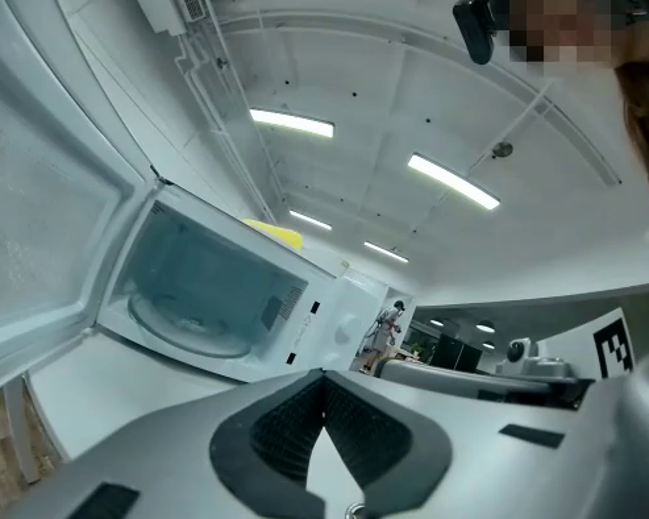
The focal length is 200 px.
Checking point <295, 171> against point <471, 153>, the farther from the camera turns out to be point <295, 171>.
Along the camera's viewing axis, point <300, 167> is 14.8 feet out.
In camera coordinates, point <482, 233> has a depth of 11.6 feet.
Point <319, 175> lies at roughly 14.9 feet from the camera.
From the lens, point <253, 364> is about 1.0 feet away.
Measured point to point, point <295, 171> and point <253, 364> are 16.5 feet apart.
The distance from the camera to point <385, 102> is 7.8 feet.
